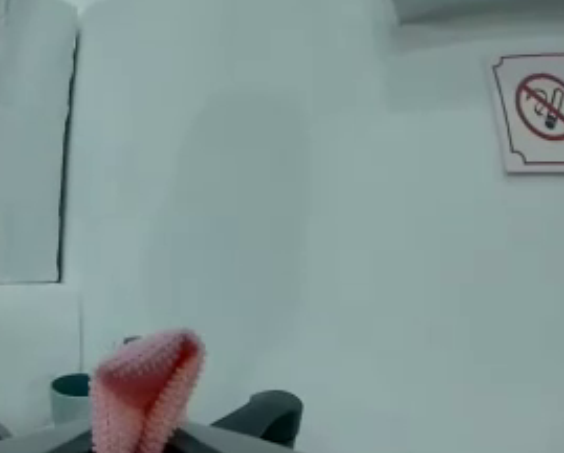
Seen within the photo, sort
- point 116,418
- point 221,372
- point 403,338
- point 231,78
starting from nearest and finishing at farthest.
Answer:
point 116,418
point 403,338
point 221,372
point 231,78

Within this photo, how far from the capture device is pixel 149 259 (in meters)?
0.430

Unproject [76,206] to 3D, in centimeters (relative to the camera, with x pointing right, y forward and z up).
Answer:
(-37.8, 50.7, 4.5)

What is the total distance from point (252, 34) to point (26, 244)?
0.518 metres

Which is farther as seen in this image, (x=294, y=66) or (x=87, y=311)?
(x=87, y=311)

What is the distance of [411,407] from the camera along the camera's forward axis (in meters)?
0.290

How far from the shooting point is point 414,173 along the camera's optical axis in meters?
0.329

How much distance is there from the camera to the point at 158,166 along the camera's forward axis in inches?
17.56

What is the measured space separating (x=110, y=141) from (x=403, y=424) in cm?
57.7

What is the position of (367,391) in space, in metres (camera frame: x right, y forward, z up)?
(0.094, 0.308, -0.156)

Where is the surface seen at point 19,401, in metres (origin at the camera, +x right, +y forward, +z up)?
(-0.401, 0.344, -0.297)

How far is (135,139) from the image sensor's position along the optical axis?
1.549ft

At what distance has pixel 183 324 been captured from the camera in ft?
1.296

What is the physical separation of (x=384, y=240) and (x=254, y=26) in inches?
12.70

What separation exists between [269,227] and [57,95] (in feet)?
1.759

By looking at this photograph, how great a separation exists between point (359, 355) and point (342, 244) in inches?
4.36

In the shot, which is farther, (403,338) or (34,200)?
(34,200)

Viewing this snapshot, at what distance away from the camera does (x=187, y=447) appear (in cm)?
7.3

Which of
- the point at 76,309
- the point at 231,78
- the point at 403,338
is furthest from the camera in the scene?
the point at 76,309

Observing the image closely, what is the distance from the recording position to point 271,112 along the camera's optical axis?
0.394 metres

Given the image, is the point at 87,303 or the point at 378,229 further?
the point at 87,303

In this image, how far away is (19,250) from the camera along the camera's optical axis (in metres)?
0.427

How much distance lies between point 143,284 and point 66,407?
20.9 cm
